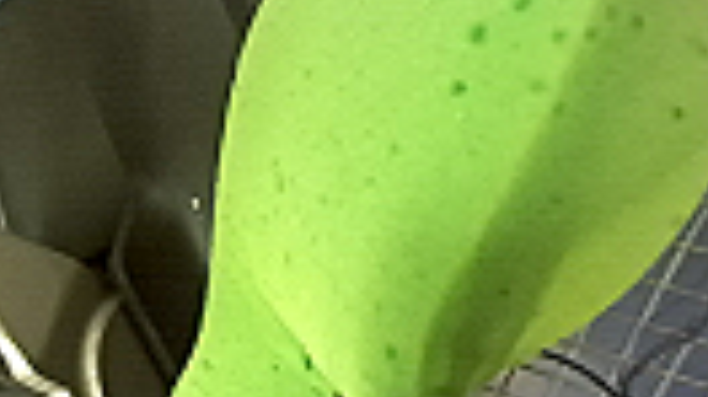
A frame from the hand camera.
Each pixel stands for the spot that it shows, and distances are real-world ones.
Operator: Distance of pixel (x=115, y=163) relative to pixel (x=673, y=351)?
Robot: around 651 millimeters
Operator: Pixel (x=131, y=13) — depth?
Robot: around 287 millimeters
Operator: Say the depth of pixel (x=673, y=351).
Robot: around 598 millimeters
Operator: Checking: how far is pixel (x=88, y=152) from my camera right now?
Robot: around 359 millimeters
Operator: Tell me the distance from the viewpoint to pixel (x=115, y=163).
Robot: around 351 millimeters
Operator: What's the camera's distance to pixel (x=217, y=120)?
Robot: around 286 millimeters
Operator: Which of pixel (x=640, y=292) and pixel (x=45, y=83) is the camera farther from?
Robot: pixel (x=640, y=292)
